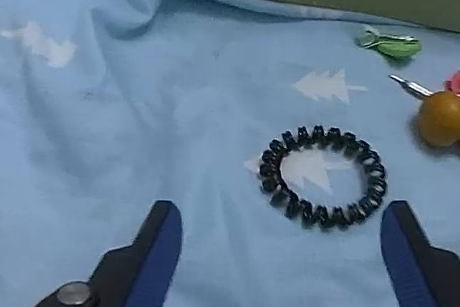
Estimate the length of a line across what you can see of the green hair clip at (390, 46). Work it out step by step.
True span ≈ 3.6 cm
Opposite edges: (355, 40), (418, 52)
Span in the image = √((418 - 355)² + (52 - 40)²) = 64 px
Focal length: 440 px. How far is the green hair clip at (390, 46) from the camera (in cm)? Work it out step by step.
Distance = focal length × true span / span in the image = 440 × 3.6 / 64 = 24.8 cm
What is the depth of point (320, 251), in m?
0.167
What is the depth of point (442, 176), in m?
0.203
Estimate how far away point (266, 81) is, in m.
0.214
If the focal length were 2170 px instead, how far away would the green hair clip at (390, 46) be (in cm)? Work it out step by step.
Distance = focal length × true span / span in the image = 2170 × 3.6 / 64 = 122.1 cm
